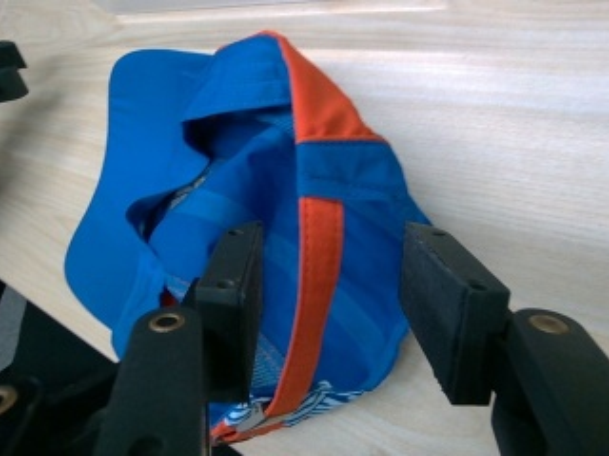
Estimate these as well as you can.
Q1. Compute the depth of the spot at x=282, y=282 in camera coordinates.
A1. approx. 20.1 centimetres

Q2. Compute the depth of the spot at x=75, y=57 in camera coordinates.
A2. approx. 37.5 centimetres

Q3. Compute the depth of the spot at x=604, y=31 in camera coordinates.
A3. approx. 16.6 centimetres

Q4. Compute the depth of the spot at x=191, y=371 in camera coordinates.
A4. approx. 5.7 centimetres

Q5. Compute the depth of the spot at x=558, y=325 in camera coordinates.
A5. approx. 6.9 centimetres

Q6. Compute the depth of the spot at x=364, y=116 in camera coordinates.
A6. approx. 21.1 centimetres

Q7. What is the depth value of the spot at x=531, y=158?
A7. approx. 16.8 centimetres

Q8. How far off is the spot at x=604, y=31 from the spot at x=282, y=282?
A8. approx. 17.1 centimetres

